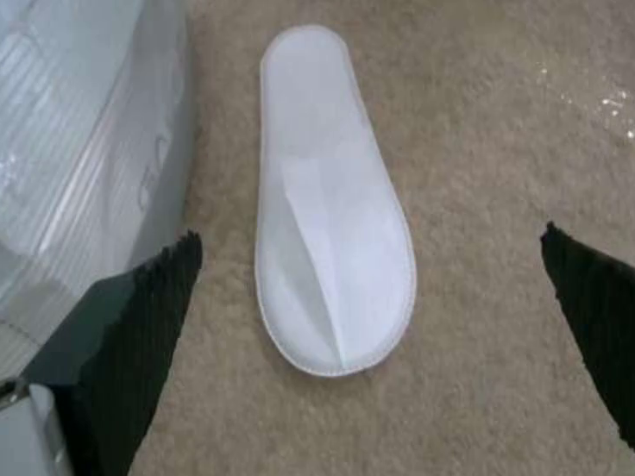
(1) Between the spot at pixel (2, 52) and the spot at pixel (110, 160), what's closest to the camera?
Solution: The spot at pixel (2, 52).
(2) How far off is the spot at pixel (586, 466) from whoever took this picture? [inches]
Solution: 8.5 in.
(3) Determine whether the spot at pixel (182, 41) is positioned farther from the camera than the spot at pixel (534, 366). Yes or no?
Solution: Yes.
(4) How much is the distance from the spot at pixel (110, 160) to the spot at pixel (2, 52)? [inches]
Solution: 2.4 in.
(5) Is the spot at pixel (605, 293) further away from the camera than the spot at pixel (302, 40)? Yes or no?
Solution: No.
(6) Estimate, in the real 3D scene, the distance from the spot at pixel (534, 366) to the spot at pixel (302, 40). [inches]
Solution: 11.7 in.
